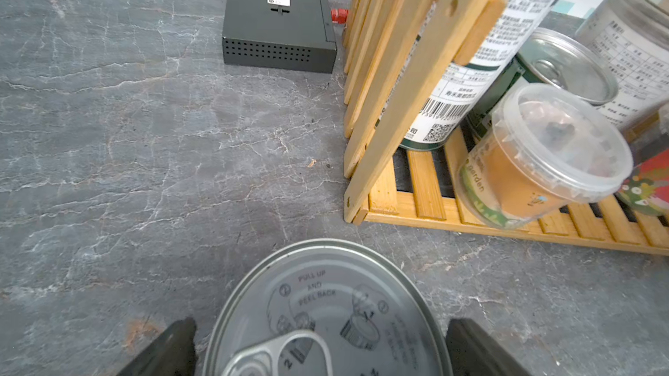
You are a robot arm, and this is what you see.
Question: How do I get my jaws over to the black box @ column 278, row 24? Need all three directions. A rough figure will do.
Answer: Left: 3cm, up: 8cm, forward: 23cm

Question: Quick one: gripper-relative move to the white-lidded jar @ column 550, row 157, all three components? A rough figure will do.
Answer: Right: 11cm, up: 3cm, forward: 7cm

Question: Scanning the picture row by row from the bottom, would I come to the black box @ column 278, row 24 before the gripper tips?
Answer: No

